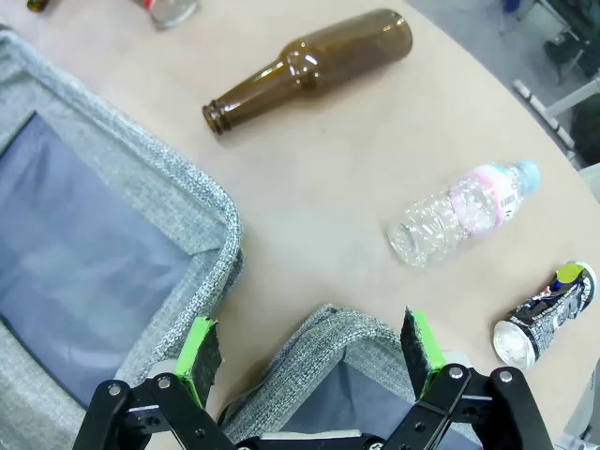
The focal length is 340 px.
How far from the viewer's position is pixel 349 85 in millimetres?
291

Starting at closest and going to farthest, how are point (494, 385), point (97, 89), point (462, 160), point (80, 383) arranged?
point (494, 385) → point (80, 383) → point (97, 89) → point (462, 160)

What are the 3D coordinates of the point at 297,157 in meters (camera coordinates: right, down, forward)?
(-0.002, -0.060, 0.274)

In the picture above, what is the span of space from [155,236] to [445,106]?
0.295m

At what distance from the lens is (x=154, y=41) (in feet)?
0.881

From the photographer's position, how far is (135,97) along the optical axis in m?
0.260

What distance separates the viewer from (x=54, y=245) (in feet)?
0.748

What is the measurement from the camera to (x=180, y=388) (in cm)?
8.6

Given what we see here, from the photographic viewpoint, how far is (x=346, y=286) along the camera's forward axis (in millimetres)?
267

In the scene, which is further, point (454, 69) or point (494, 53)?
point (494, 53)

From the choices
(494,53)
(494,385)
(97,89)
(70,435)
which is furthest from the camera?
(494,53)

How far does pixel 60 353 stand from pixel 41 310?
0.128 feet

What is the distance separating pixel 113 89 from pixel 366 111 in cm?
23.2

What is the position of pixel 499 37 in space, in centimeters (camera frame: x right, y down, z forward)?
(110.7, -108.4, 144.0)

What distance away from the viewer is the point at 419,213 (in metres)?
0.270

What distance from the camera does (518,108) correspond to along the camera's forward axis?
0.325 m

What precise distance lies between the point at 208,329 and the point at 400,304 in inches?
7.60

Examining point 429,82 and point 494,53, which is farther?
point 494,53

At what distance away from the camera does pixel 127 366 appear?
22.3 centimetres

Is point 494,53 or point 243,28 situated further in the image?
point 494,53

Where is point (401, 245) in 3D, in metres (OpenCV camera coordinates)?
(0.085, 0.011, 0.278)

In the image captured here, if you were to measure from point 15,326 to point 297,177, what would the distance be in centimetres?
28.1

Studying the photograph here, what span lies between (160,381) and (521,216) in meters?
0.354
